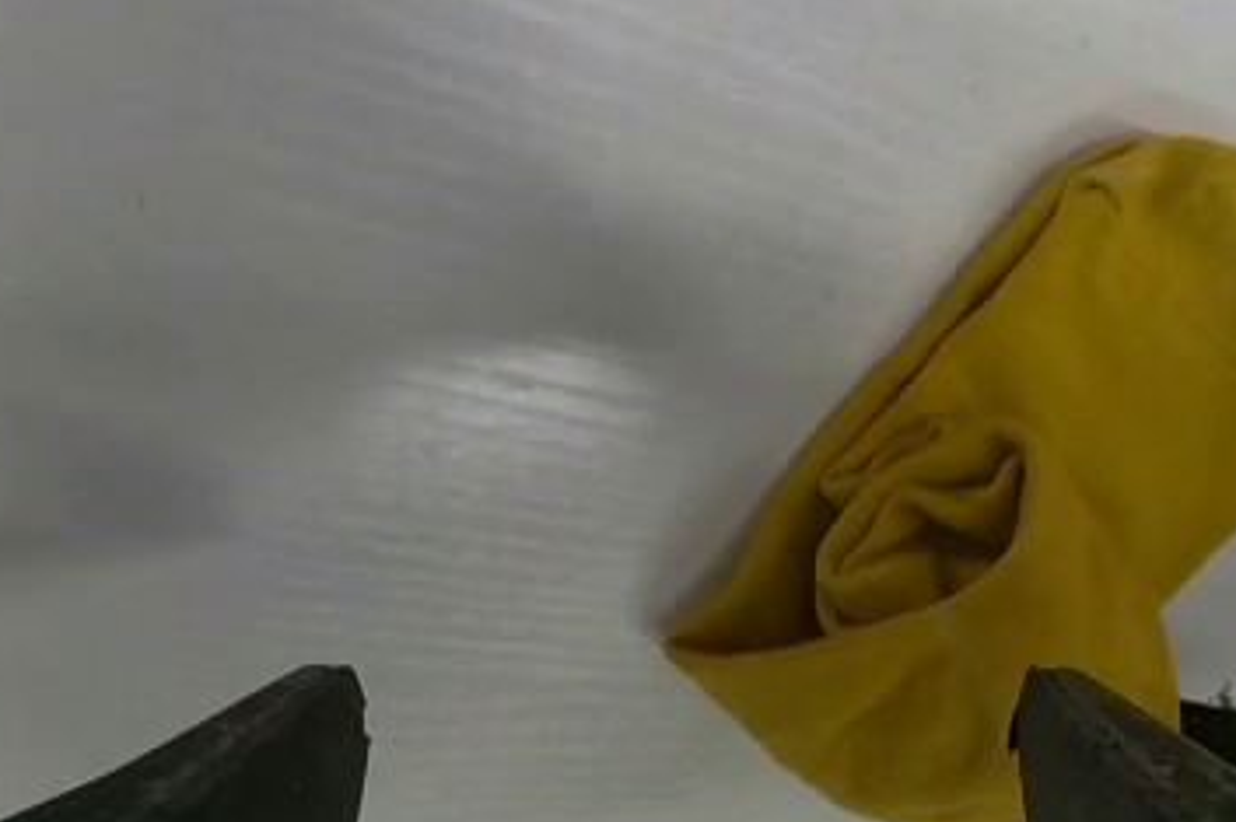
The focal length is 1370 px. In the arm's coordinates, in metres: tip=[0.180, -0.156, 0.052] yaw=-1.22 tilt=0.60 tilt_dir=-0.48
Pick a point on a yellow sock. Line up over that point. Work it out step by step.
Yellow sock: at (1139, 351)
Where the gripper would land: (539, 514)
Offset right in the picture ≈ 0.091 m
Offset up in the picture ≈ 0.013 m
Picture right, in the arm's axes = (cos(yaw), sin(yaw)) = (cos(-1.22), sin(-1.22)) = (0.344, -0.939)
Picture up, in the arm's axes = (-sin(yaw), cos(yaw)) = (0.939, 0.344)
Move = offset right × picture right + offset up × picture up = 0.091 × (0.344, -0.939) + 0.013 × (0.939, 0.344) = (0.044, -0.081) m
Goal = tip + move = (0.180, -0.156) + (0.044, -0.081) = (0.224, -0.237) m
Length of the move = √(0.044² + (-0.081)²) = 0.092 m
Lined up before moving (within 0.02 m)? 0.092 ≥ 0.02, so no
